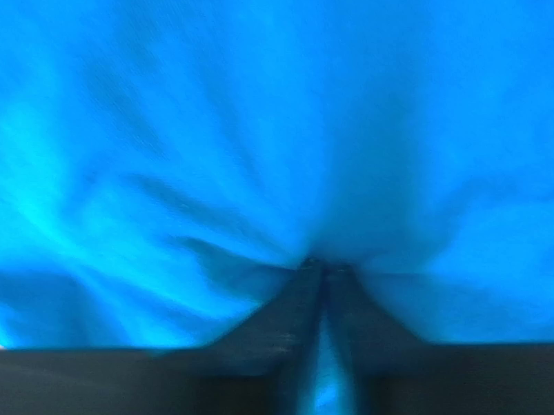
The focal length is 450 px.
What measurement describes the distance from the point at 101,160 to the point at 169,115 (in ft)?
0.086

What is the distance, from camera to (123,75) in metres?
0.133

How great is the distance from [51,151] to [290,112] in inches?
2.96

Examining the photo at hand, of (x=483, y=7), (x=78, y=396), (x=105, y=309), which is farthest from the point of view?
(x=105, y=309)

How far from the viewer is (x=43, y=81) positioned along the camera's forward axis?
13.7 centimetres

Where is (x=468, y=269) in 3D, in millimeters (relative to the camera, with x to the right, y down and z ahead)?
(62, 20, 138)

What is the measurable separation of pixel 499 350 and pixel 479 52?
10.3 cm

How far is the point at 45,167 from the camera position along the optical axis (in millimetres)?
146

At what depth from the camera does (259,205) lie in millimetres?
141

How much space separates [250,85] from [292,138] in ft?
0.062

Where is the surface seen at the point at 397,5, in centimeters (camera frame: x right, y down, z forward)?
(3.1, -5.2, 11.2)

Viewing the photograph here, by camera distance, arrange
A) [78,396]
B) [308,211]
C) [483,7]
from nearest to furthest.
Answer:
[78,396], [483,7], [308,211]

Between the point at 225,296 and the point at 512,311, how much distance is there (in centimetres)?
9.7

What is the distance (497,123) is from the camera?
0.393ft

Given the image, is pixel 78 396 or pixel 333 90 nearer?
pixel 78 396

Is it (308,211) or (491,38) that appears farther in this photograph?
(308,211)

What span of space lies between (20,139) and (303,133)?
0.087 metres

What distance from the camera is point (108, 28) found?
12.9 cm

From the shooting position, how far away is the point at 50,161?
14.5cm

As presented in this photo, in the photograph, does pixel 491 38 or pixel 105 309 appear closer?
pixel 491 38

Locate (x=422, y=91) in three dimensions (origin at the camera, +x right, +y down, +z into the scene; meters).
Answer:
(0.040, -0.032, 0.120)

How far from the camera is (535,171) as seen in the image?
122 millimetres

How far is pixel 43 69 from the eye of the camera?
0.447 ft
